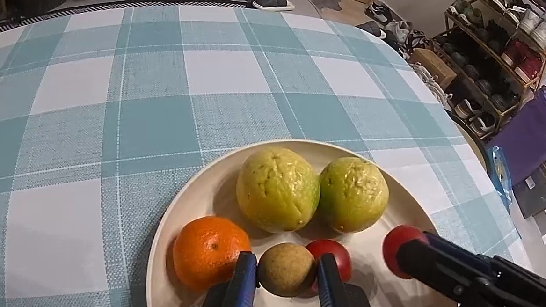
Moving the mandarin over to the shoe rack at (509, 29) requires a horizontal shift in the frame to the right.
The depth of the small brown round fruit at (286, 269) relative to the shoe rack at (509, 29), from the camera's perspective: closer.
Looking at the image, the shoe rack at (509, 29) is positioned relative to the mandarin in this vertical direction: up.
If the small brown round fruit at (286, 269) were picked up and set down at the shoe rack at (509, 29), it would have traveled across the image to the right.
